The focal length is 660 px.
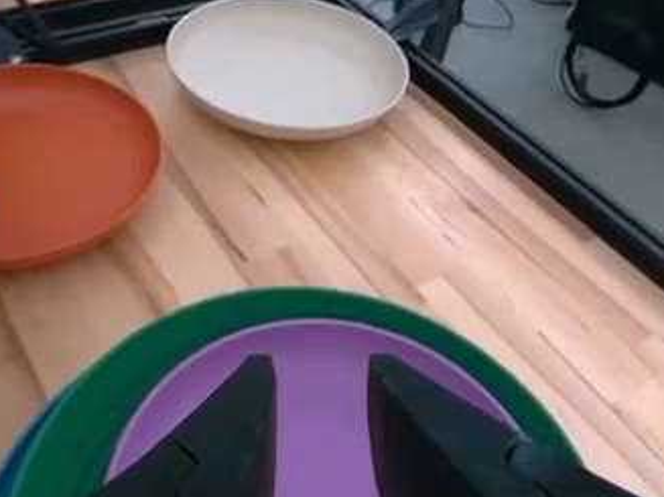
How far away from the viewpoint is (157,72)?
21.61 inches

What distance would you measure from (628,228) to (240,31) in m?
0.354

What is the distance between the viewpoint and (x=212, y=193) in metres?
0.458

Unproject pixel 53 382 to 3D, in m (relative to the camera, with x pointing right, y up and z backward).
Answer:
(-0.150, -0.072, -0.339)

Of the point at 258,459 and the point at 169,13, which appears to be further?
the point at 169,13

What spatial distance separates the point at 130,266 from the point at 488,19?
7.932ft

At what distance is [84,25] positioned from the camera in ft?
1.857

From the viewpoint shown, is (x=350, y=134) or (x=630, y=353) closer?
(x=630, y=353)

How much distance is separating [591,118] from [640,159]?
20.7 cm

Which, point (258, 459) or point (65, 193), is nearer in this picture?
point (258, 459)

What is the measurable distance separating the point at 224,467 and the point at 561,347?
1.268 ft

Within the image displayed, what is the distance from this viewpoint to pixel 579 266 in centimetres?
47.1

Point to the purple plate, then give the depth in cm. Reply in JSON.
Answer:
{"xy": [323, 445], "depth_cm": 31.3}

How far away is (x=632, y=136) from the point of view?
2131mm

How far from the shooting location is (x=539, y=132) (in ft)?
6.797

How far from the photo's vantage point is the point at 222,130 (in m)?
0.508

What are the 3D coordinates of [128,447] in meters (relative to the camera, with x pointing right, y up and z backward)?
(-0.086, -0.084, -0.269)

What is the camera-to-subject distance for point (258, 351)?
1.055 feet
